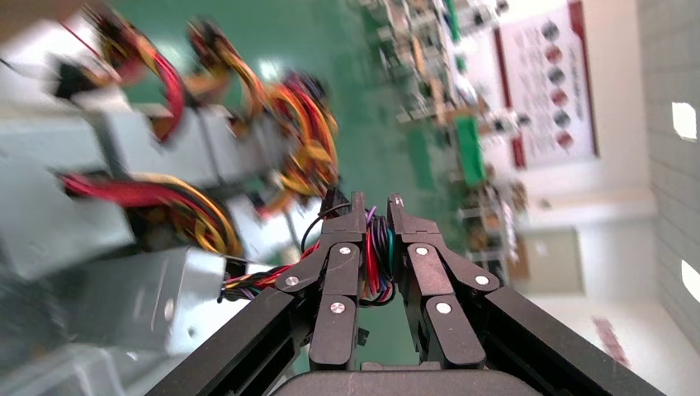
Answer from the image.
Which of these is closer to the viewer: the grey box seen at (125, 296) or point (474, 152)?
Answer: The grey box seen at (125, 296)
Between point (457, 354) and the grey box seen at (125, 296), what's the distance?
Answer: Around 0.27 m
Roughly how far is point (684, 227) from point (313, 203) in the actual scene?
Answer: Around 6.53 m
Compared with point (234, 199), is point (457, 354) closer to the camera? Write 1 for yes and 0 for no.
Answer: 1
